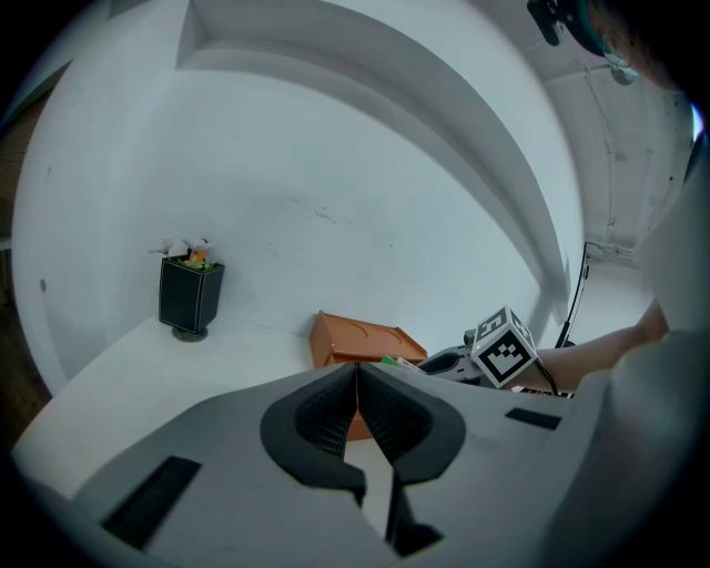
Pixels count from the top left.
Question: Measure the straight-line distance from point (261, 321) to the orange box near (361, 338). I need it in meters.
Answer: Just about 0.237 m.

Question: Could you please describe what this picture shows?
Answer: A fisheye view past a gripper's black fingers shows a white surface with a black planter of flowers and an orange-brown box, while a person's arm reaches in from the right beside a cube with black-and-white markers.

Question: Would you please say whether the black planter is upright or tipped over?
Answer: The black planter is upright.

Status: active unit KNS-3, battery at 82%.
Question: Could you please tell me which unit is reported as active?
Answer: The active unit is KNS-3.

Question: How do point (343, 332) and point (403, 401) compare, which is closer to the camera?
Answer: It looks like point (403, 401) is nearer.

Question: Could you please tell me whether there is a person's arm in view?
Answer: Yes, there is.

